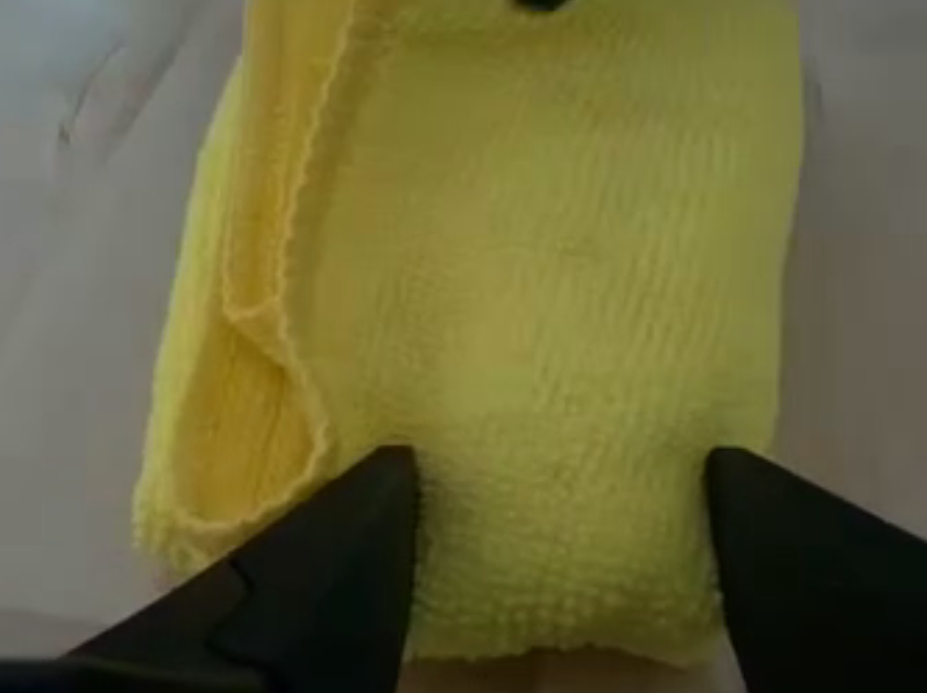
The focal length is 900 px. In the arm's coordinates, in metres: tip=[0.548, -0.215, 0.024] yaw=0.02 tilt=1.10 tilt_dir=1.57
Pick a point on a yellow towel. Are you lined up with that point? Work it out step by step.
Yellow towel: pixel (516, 251)
Going straight down, the gripper lands at: (577, 499)
Gap right in the picture ≈ -0.008 m
Gap up in the picture ≈ 0.024 m
Picture right, in the arm's axes = (cos(yaw), sin(yaw)) = (cos(0.02), sin(0.02)) = (1.000, 0.020)
Picture up, in the arm's axes = (-sin(yaw), cos(yaw)) = (-0.020, 1.000)
Move = gap right · picture right + gap up · picture up = -0.008 · (1.000, 0.020) + 0.024 · (-0.020, 1.000) = (-0.008, 0.024) m
New position = tip + move = (0.548, -0.215) + (-0.008, 0.024) = (0.540, -0.191) m
Distance to move = √((-0.008)² + 0.024²) = 0.025 m
Lined up (within 0.02 m)? 0.025 ≥ 0.02, so no
